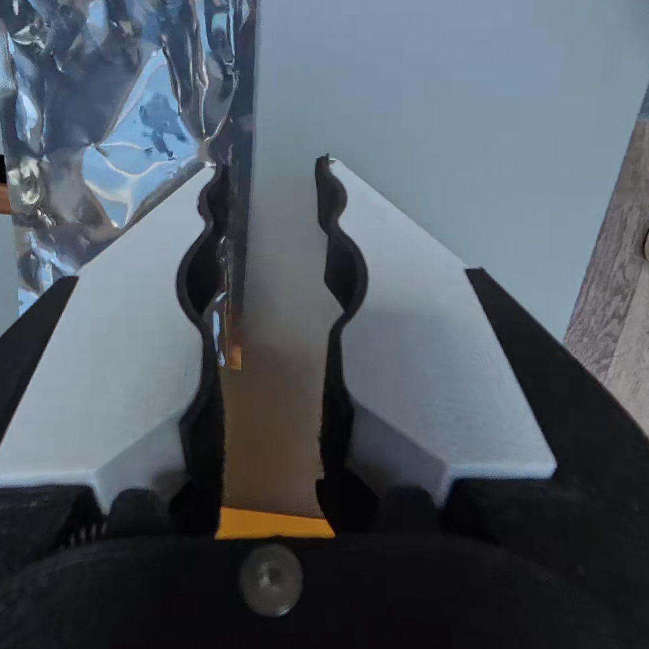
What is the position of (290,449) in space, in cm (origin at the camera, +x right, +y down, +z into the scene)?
(-1.5, 4.6, 22.2)

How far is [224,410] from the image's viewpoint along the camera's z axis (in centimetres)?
21.1

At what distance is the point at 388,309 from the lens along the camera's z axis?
8.9 cm

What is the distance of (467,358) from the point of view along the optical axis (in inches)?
3.26

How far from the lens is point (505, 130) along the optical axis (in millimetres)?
163

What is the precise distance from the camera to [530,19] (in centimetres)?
14.6

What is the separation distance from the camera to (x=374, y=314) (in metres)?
0.09

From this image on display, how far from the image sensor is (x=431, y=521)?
6.5 cm

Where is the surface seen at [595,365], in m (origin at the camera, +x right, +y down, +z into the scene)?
(0.532, 0.061, 1.142)

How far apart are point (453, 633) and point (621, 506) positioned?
27mm

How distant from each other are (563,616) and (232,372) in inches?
6.17

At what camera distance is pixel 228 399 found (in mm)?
208

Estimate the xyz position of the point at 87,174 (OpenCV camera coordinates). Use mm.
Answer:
(-78, -50, 160)

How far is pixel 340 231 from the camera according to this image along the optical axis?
10.5cm
